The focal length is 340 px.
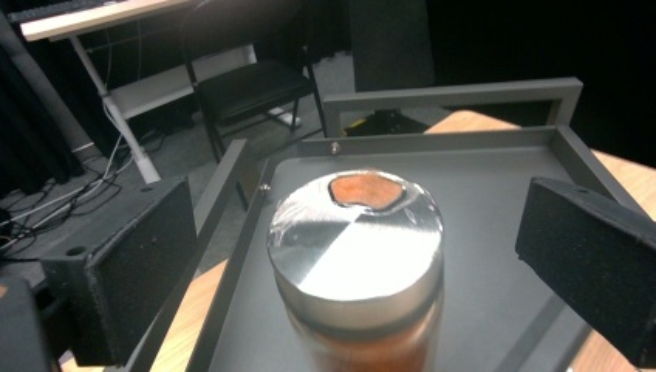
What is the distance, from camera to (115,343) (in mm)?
61

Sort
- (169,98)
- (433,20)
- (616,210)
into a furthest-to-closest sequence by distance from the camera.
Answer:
1. (169,98)
2. (433,20)
3. (616,210)

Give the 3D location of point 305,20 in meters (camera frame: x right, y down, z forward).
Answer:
(-0.086, -0.626, 1.268)

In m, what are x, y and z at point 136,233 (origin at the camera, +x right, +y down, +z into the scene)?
(-0.038, 0.009, 0.067)

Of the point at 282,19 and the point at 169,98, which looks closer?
the point at 282,19

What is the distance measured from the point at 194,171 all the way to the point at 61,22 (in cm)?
90.7

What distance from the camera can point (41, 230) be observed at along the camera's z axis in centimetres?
181.4

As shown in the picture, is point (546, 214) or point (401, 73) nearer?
point (546, 214)

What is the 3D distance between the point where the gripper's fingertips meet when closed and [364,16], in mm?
1249

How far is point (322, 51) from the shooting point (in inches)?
101.85

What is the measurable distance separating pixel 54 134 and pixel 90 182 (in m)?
0.392

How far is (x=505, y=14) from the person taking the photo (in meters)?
0.897

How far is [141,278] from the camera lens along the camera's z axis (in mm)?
68

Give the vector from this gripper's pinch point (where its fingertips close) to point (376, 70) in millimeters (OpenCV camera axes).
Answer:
(176, -446, 1176)

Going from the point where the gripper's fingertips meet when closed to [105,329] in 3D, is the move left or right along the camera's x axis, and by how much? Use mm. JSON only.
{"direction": "left", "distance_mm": 49}

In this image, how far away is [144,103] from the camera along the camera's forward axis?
192.5 cm

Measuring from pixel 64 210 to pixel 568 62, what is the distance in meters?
2.400

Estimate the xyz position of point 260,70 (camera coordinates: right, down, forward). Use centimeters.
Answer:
(-31.7, -54.2, 157.1)

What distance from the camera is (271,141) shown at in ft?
7.031

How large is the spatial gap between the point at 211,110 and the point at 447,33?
3.079 ft

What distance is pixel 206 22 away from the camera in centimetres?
113.2

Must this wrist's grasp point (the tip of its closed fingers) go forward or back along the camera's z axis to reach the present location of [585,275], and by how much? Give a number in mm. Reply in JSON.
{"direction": "back", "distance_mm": 37}

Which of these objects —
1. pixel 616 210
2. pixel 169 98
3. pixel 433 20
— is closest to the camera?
pixel 616 210

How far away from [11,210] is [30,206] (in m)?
0.107

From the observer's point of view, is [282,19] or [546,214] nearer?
[546,214]

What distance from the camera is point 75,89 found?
2083 mm
